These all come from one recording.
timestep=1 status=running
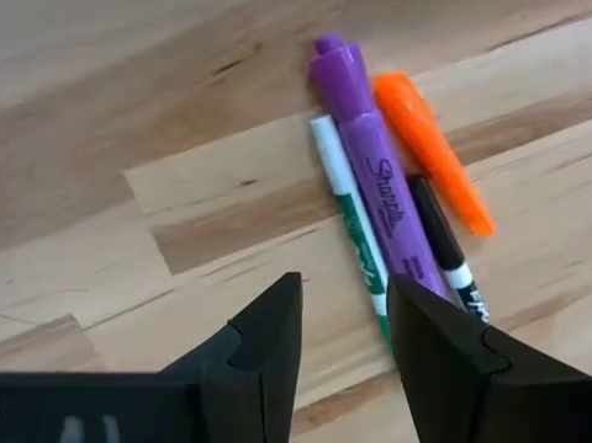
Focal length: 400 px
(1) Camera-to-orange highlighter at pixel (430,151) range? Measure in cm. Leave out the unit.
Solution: 15.9
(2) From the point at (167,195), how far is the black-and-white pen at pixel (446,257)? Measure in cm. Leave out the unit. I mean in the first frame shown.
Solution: 12.0
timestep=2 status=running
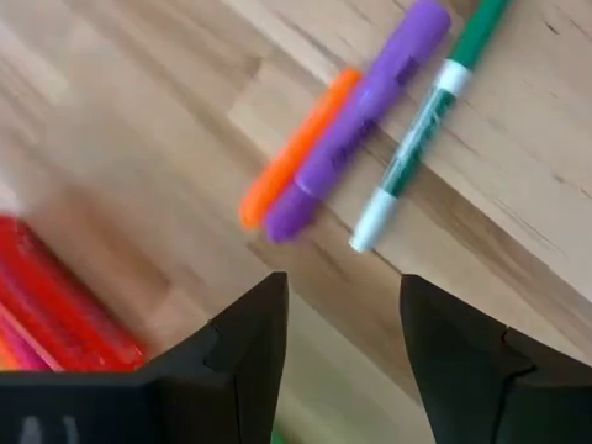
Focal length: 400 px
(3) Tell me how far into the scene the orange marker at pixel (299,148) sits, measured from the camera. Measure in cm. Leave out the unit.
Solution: 19.2
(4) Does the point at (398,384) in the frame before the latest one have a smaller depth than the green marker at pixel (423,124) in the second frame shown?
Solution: No.
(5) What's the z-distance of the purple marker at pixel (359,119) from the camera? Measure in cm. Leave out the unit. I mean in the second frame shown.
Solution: 17.2
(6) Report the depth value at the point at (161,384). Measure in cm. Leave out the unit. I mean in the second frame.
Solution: 3.5
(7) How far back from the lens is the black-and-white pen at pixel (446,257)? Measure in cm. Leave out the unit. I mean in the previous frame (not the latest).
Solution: 17.4
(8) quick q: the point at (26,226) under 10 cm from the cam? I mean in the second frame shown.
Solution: No.
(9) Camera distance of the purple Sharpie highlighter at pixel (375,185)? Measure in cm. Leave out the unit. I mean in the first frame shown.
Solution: 15.2
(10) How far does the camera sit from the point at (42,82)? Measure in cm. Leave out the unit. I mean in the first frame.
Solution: 13.1
